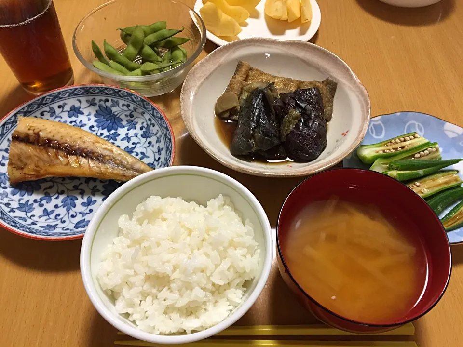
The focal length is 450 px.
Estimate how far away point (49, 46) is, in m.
0.413
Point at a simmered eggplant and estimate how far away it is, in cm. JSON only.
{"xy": [302, 124], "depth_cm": 40.5}
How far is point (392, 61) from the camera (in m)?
0.498
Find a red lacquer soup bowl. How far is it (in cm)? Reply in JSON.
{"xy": [389, 206], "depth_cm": 32.5}
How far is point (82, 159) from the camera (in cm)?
38.1
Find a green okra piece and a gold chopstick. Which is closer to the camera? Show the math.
Green okra piece: at (415, 155), depth ≈ 39.6 cm
Gold chopstick: at (303, 330), depth ≈ 31.1 cm
Comparison: 31.1 < 39.6
Closer: gold chopstick
